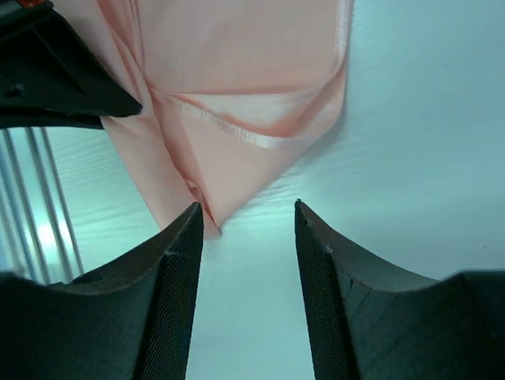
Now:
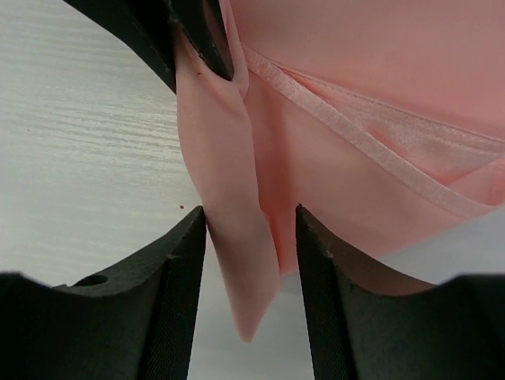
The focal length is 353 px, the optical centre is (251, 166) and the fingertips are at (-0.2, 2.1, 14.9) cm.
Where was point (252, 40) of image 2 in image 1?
[156, 84]
